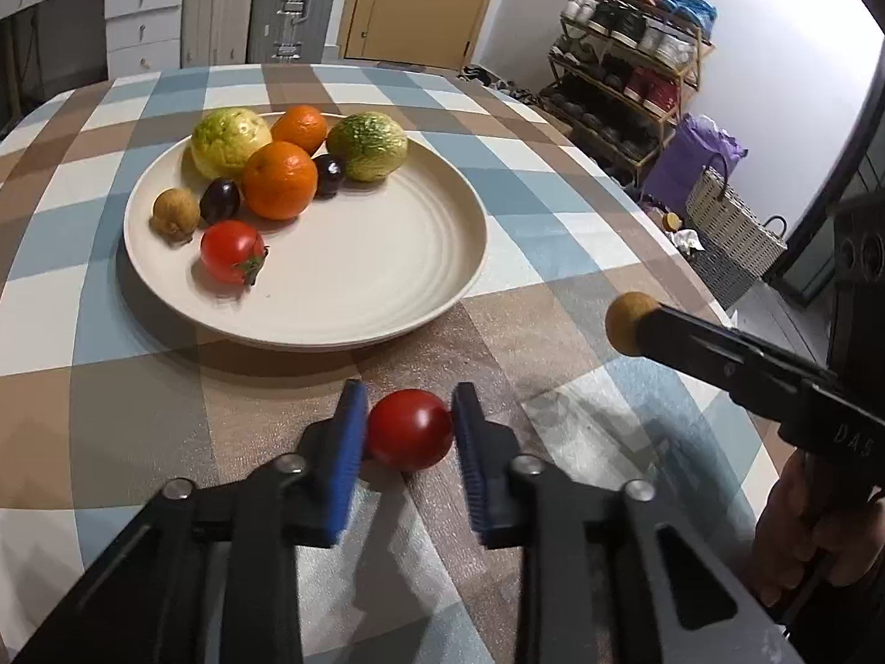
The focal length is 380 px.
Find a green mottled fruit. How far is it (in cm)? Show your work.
Pixel: (367, 146)
Endpoints: (340, 164), (400, 126)
Apparent span = √((400 - 340)² + (164 - 126)²) = 71 px
True span ≈ 4.4 cm
Distance from the camera = focal length · true span / apparent span = 380 · 4.4 / 71 = 23.5 cm
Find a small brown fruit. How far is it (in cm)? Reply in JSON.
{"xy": [174, 210], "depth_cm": 15.8}
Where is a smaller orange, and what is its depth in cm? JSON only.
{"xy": [299, 127], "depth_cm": 21.4}
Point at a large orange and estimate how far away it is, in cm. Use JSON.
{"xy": [279, 189], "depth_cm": 17.6}
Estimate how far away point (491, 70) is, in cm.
218.3
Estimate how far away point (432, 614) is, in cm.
9.6
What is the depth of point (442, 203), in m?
0.237
